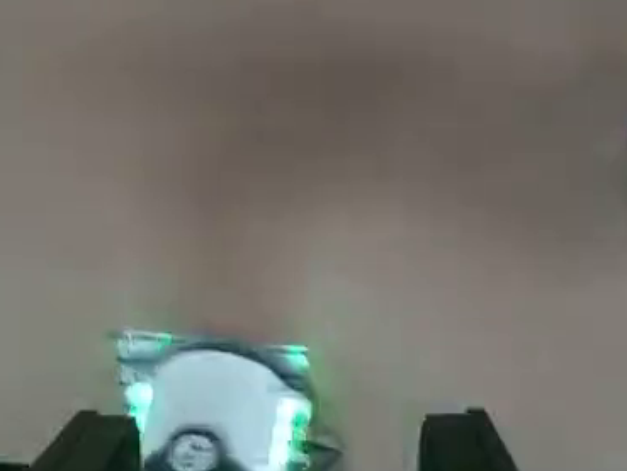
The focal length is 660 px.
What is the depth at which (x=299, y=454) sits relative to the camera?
739mm

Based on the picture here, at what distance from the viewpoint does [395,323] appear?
24.19 inches

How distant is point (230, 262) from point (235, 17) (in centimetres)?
22.3

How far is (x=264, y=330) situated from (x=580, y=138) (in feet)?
1.093

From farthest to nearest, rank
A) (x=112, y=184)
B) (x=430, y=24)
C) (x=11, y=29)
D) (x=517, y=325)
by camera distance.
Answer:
(x=517, y=325), (x=112, y=184), (x=11, y=29), (x=430, y=24)

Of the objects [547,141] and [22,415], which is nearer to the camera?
[547,141]

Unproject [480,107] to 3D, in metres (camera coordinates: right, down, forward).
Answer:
(0.120, -0.092, 0.469)

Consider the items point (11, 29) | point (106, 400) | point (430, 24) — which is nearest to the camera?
point (430, 24)

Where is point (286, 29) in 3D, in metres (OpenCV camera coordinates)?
(-0.019, -0.141, 0.446)

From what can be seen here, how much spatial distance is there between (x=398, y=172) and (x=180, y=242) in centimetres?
20.1

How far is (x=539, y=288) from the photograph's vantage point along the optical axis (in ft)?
1.871

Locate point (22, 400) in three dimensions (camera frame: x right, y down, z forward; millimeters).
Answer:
(-326, 185, 746)

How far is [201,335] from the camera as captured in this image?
649mm

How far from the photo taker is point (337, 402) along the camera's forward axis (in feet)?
2.282

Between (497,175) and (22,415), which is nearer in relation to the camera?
(497,175)

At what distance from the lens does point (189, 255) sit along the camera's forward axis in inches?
23.05

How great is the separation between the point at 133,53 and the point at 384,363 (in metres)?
0.371

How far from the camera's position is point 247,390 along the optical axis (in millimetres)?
632

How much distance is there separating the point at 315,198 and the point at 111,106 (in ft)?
0.565

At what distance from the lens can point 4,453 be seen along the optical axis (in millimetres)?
820

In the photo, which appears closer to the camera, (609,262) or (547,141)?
(547,141)

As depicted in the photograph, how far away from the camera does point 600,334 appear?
1.958ft

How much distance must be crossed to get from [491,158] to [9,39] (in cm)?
36.4
